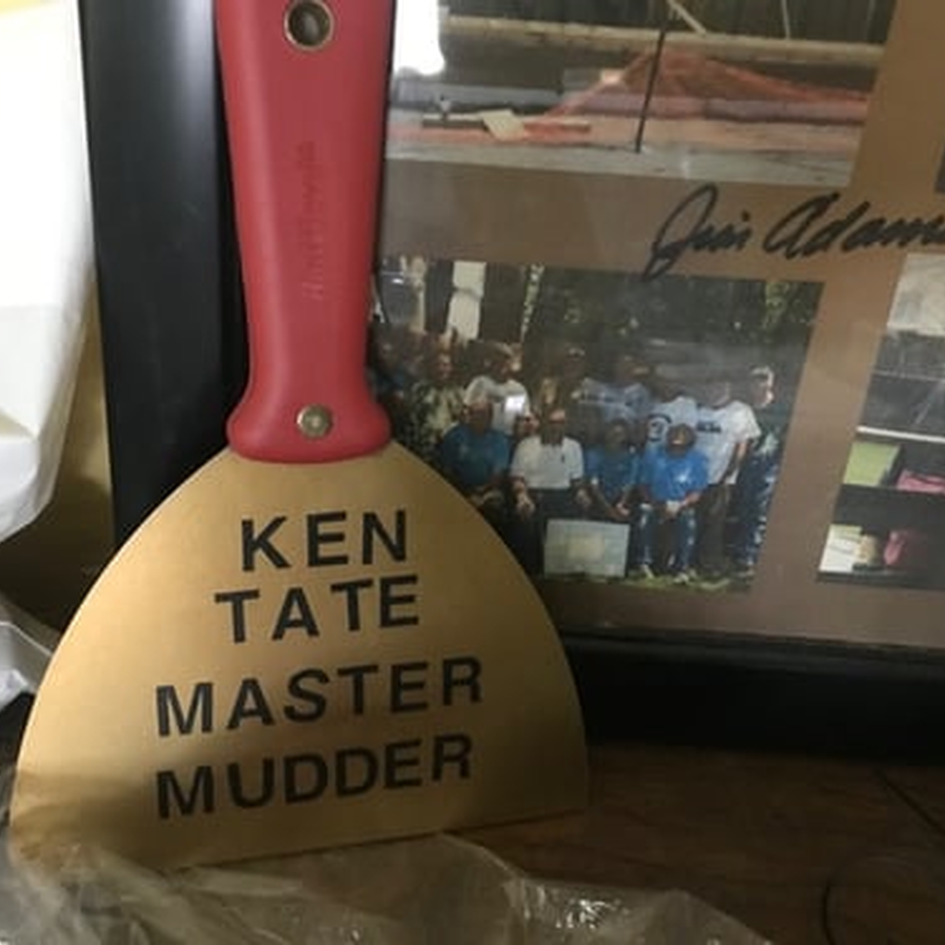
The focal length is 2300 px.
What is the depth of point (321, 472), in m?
0.673
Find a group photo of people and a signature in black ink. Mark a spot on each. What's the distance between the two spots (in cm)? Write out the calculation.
Group photo of people: at (601, 406), depth ≈ 68.8 cm
Signature in black ink: at (795, 230), depth ≈ 65.5 cm
Difference across the image ≈ 7.2 cm
Depth difference = 68.8 − 65.5 = 3.3 cm
Distance = √(difference across the image² + depth difference²) = √(7.2² + 3.3²) = 7.9 cm
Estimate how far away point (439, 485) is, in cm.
68.2
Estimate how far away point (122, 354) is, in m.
0.660
